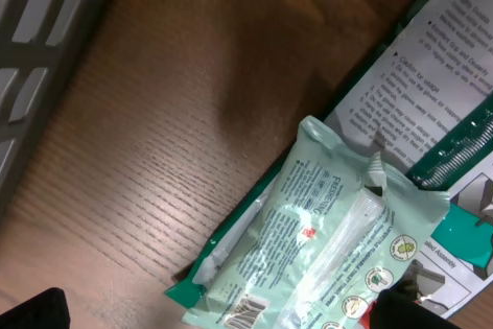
- Which direction and how far sideways to align the fingertips with the pale green pouch?
(1) left by 5.6 centimeters (2) right by 5.6 centimeters
- (2) right by 5.6 centimeters
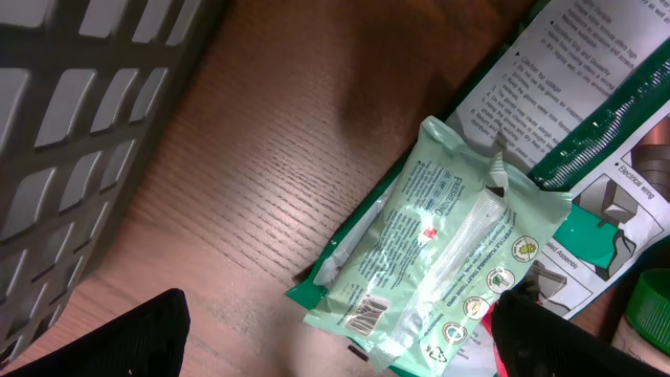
- Which direction and how far sideways to align the fingertips with the pale green packet?
(1) right by 5.7 centimeters (2) left by 5.7 centimeters
- (1) right by 5.7 centimeters
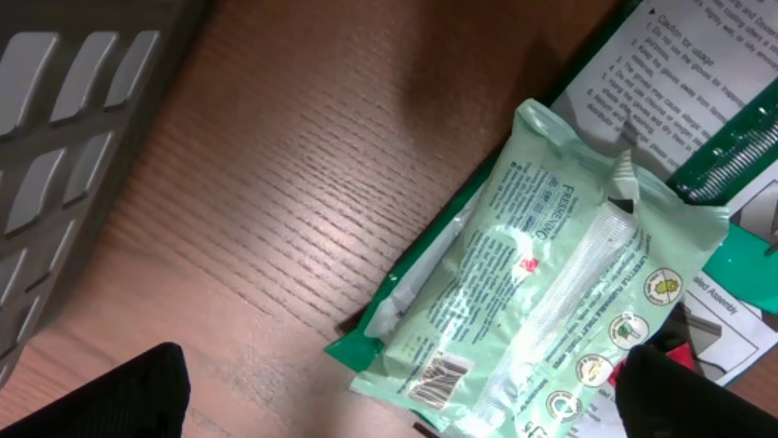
- Which direction and how far sideways to align the fingertips with the pale green pouch?
(1) left by 5.3 centimeters (2) right by 5.3 centimeters
- (2) right by 5.3 centimeters
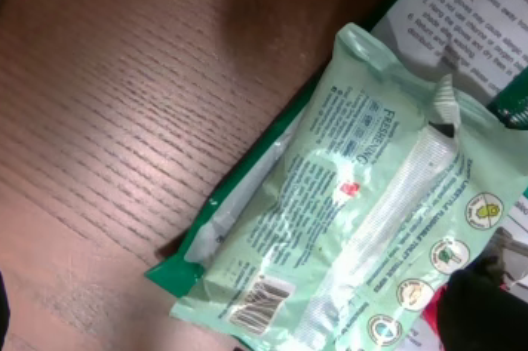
- Which direction and how far sideways to align the fingertips with the pale green packet?
(1) left by 5.7 centimeters (2) right by 5.7 centimeters
- (2) right by 5.7 centimeters
